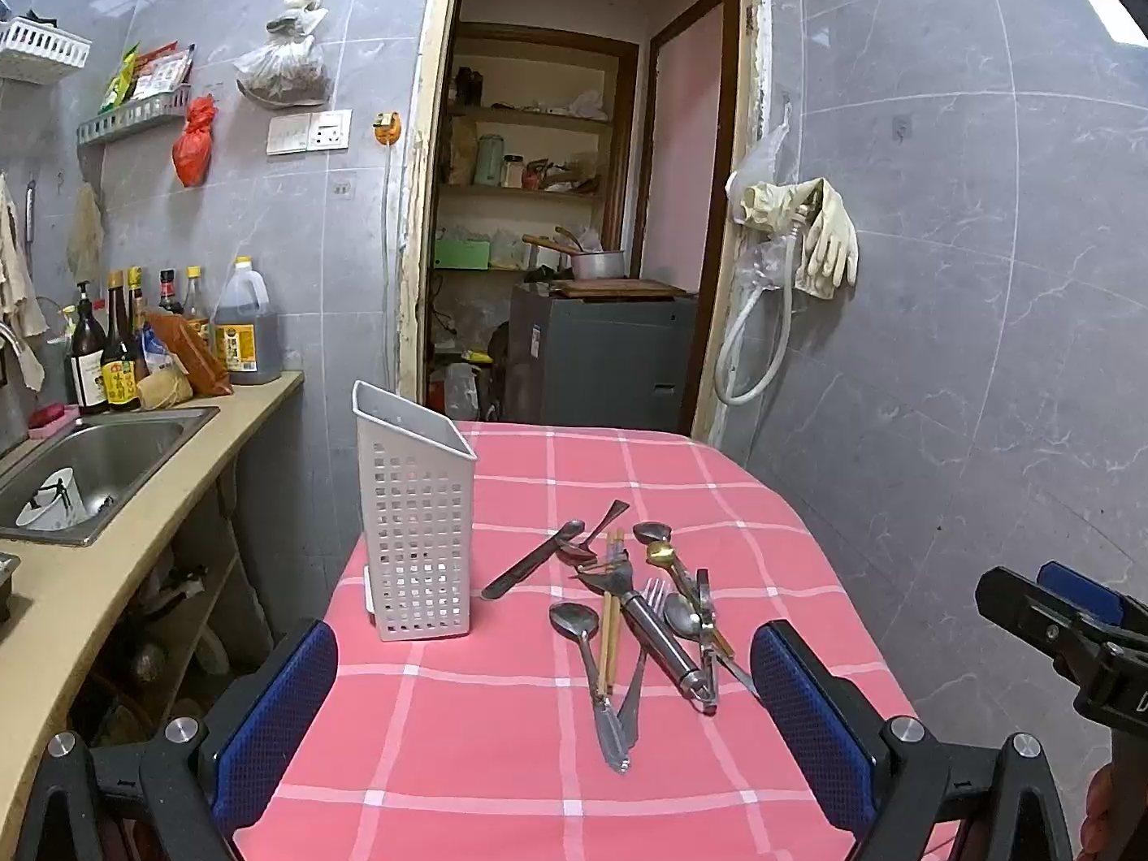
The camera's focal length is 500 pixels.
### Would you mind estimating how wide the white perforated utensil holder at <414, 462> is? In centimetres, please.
I'd say 7.0 centimetres.

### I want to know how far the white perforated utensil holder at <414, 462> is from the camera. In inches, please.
Close to 11.7 inches.

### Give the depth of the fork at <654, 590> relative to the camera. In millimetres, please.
Estimated at 424 millimetres.

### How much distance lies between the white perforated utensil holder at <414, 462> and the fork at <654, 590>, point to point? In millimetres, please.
242 millimetres or so.

